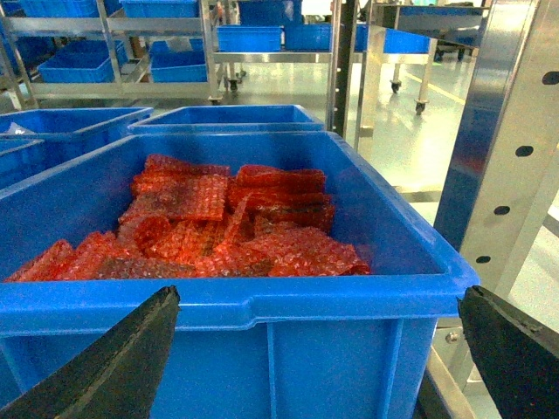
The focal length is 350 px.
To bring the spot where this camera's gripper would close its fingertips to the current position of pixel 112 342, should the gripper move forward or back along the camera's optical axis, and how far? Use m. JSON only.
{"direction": "back", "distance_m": 0.027}

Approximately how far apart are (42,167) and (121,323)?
63.4cm

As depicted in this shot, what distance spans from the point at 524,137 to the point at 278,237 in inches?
8.78

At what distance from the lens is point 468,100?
27.2 cm

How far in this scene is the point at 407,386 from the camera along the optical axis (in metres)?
0.21

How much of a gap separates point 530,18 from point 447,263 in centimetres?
15.7

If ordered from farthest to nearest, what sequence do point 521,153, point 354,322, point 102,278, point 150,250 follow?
point 150,250 > point 102,278 > point 521,153 > point 354,322

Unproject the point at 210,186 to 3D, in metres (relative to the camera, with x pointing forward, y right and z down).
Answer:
(0.515, -0.109, -0.044)

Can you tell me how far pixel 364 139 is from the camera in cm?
89.9

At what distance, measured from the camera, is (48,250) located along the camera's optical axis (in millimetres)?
340

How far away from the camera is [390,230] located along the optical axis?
0.27 meters

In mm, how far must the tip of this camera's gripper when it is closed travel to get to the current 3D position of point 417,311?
90

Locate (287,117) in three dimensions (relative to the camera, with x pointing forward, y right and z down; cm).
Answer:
(107.2, 0.8, -30.3)

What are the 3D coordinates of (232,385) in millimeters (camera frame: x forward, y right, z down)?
(200, -30, 96)

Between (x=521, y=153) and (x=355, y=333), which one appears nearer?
(x=355, y=333)

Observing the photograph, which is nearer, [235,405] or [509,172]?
[235,405]

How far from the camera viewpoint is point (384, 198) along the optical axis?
290 millimetres

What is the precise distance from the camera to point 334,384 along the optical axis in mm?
204

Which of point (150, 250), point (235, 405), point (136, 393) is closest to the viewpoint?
point (136, 393)

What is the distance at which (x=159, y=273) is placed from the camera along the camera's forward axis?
0.32m

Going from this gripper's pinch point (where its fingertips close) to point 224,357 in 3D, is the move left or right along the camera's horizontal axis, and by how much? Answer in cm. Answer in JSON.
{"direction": "left", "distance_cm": 4.2}

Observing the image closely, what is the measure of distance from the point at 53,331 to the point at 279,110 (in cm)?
97.9

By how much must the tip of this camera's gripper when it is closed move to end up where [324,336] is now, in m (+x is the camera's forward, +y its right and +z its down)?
(0.084, 0.012, 0.040)

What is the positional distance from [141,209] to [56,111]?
772 mm

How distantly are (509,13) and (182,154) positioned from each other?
49.6cm

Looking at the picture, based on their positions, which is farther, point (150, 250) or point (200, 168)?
point (200, 168)

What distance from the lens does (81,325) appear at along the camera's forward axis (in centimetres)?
16.2
